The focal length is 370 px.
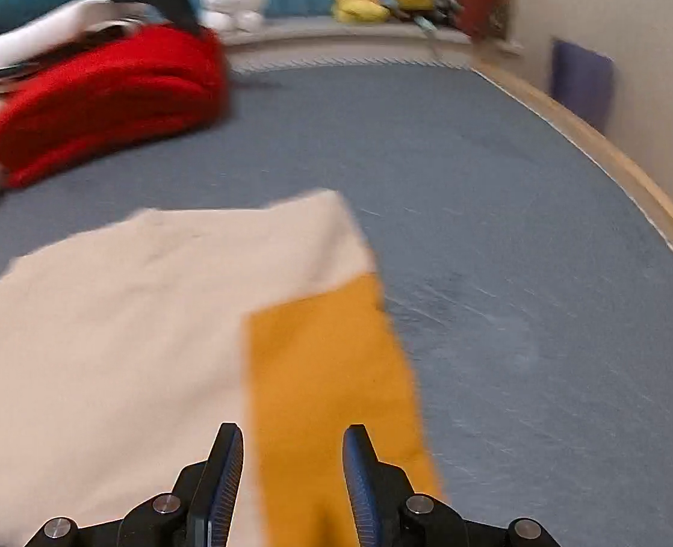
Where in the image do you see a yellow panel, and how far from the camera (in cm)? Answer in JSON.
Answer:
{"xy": [337, 409], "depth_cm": 25.2}

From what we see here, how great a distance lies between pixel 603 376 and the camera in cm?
28.0

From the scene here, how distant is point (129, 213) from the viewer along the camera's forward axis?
1.650ft

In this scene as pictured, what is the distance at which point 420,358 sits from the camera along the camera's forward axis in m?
0.306

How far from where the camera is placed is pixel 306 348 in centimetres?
29.0

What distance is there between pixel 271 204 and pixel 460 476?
0.385 metres

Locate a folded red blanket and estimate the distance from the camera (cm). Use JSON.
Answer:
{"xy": [108, 102], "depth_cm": 60.4}

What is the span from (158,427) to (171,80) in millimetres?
658

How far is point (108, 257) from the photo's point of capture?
39.3cm

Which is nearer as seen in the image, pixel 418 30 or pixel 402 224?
pixel 402 224

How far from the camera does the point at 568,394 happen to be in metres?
0.270

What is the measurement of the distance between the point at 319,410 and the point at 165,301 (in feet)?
0.646

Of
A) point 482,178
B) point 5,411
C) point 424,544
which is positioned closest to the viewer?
point 424,544

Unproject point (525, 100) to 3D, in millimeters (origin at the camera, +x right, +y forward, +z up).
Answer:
(532, 864, 500)

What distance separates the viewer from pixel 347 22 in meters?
1.026

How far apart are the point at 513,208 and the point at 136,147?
29.15 inches

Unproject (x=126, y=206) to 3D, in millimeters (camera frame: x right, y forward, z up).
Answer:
(-329, 521, 120)

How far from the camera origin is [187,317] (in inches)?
12.90

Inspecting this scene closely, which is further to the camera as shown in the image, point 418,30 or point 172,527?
point 418,30
